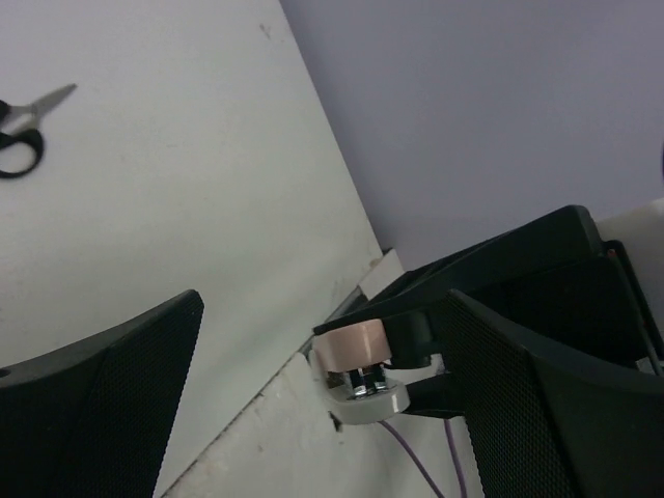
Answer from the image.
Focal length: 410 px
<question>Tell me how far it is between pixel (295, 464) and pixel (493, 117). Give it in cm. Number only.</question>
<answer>60.8</answer>
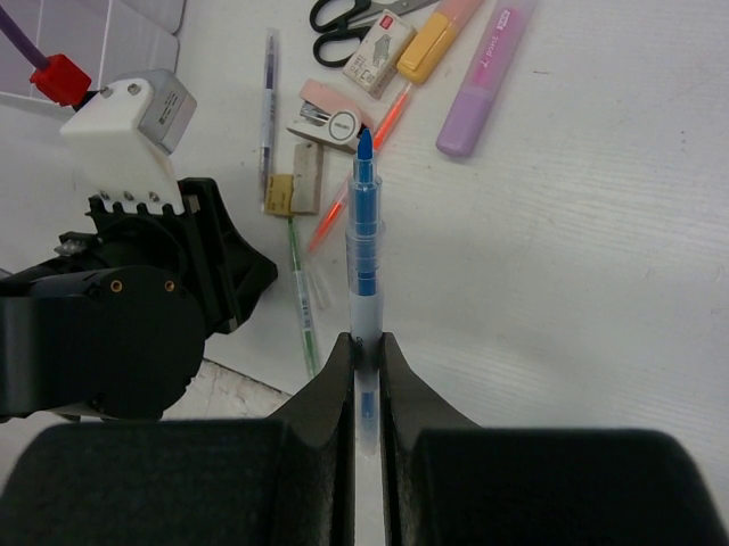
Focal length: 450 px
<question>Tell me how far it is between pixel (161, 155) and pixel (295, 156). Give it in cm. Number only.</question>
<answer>13.4</answer>
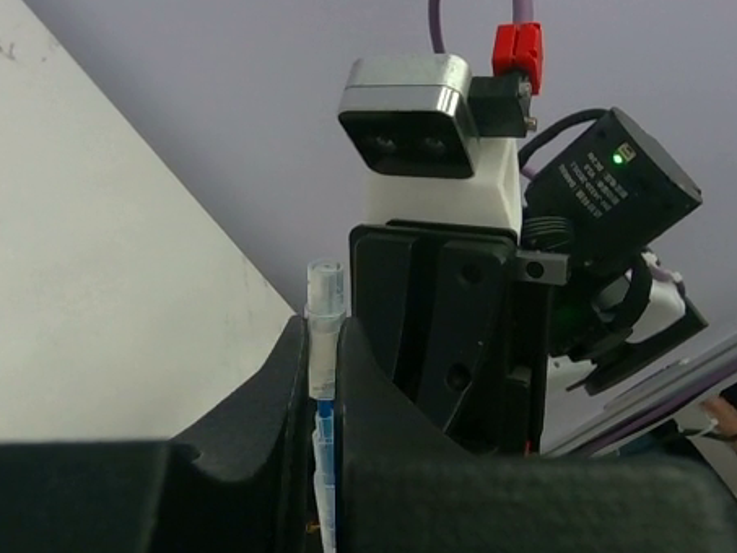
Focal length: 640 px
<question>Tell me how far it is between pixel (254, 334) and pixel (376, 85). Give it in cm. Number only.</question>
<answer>49.6</answer>
